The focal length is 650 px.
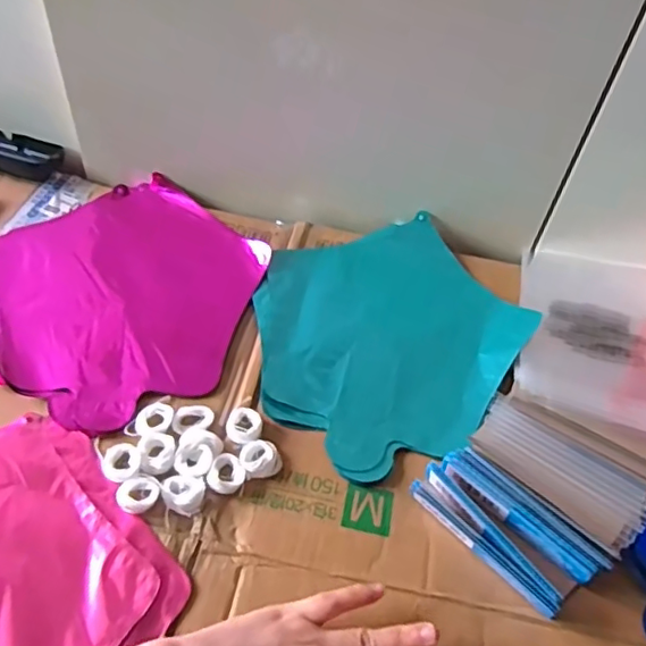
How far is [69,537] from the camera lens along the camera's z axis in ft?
1.388

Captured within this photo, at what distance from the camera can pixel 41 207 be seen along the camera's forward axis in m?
0.634

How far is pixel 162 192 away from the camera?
658 mm

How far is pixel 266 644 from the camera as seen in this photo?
0.358 m

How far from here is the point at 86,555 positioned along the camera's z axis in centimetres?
41.7

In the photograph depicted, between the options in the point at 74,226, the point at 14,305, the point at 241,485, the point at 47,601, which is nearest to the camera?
the point at 47,601

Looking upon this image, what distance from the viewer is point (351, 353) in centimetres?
53.9

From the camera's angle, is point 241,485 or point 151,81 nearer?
point 241,485

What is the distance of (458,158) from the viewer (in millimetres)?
695

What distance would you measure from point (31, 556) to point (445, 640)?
0.877ft

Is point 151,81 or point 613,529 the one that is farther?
point 151,81

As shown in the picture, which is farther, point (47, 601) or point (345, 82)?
point (345, 82)

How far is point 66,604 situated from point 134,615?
0.143 ft

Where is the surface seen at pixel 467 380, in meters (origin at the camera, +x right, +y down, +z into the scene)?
(0.117, 0.047, 0.528)

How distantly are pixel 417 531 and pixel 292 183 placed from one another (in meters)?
0.378

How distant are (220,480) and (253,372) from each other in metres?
0.099

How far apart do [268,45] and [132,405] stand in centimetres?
35.7

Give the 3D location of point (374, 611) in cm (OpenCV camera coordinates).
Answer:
(3.2, 17.9, 40.5)

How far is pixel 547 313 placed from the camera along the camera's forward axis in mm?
590

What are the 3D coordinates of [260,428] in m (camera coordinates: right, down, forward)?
(-0.047, 0.079, 0.482)

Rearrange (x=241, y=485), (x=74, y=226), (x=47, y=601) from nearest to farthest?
1. (x=47, y=601)
2. (x=241, y=485)
3. (x=74, y=226)

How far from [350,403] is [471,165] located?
13.02 inches

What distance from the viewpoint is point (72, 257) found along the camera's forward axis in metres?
0.591
